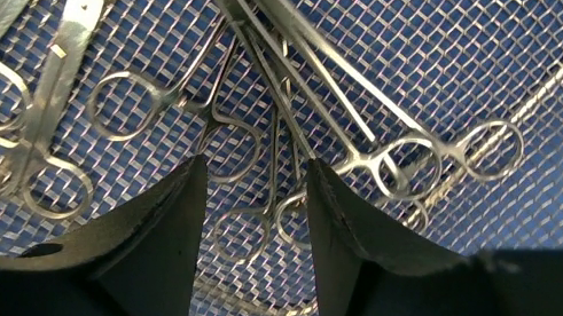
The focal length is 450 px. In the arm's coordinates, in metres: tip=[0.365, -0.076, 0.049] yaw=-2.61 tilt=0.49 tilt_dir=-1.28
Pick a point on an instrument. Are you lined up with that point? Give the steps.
Instrument: pixel (26, 157)
Going straight down, the gripper lands at: (252, 133)
Offset right in the picture ≈ -0.085 m
Offset up in the picture ≈ -0.006 m
Picture right, in the arm's axes = (cos(yaw), sin(yaw)) = (cos(-2.61), sin(-2.61)) = (-0.862, -0.507)
Picture up, in the arm's axes = (-sin(yaw), cos(yaw)) = (0.507, -0.862)
Move = offset right × picture right + offset up × picture up = -0.085 × (-0.862, -0.507) + (-0.006) × (0.507, -0.862) = (0.070, 0.048) m
New position = tip + move = (0.365, -0.076) + (0.070, 0.048) = (0.435, -0.028) m
Length of the move = √(0.070² + 0.048²) = 0.085 m
Lined up (within 0.02 m)? 0.085 ≥ 0.02, so no
